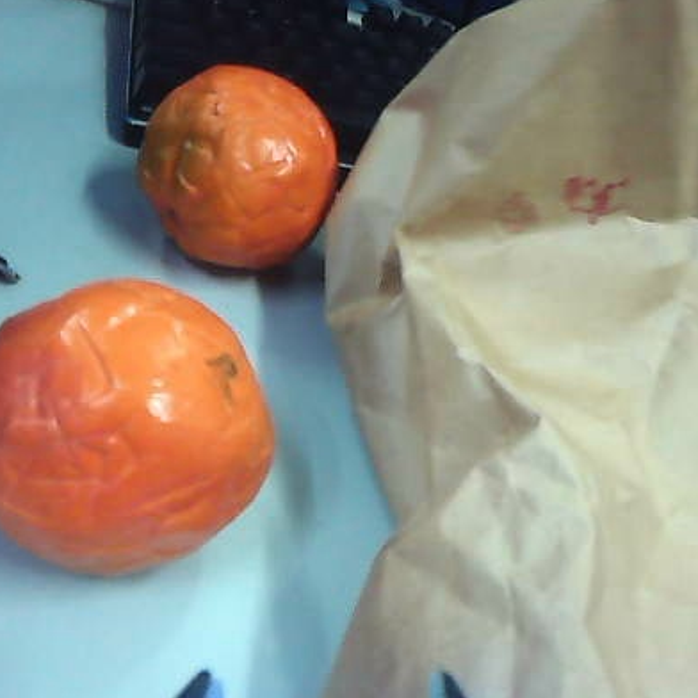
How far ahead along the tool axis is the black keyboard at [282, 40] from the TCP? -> Something like 37.6 cm.
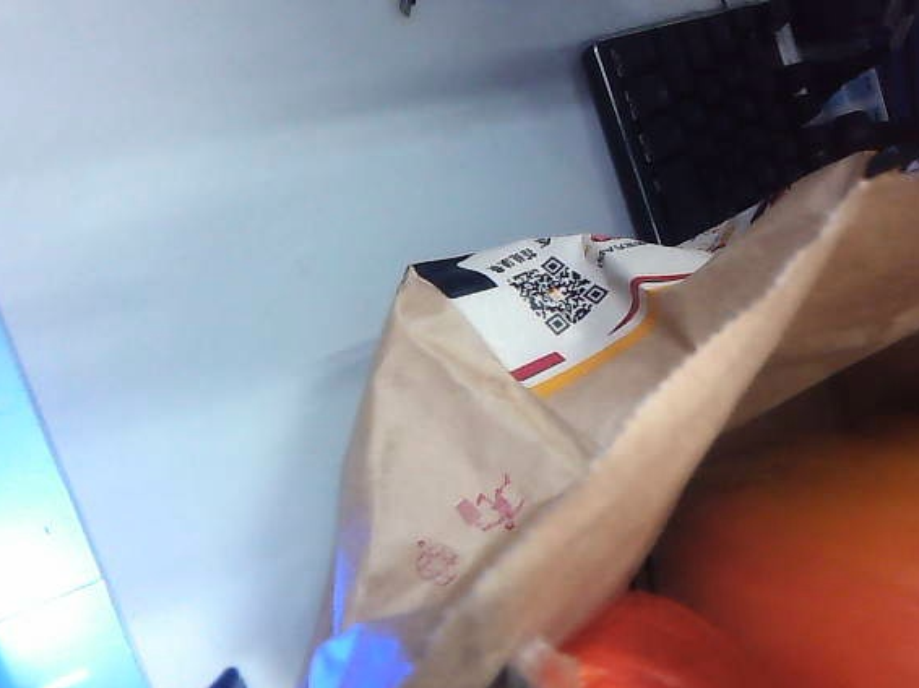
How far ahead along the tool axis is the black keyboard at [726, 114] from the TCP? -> Something like 37.2 cm.
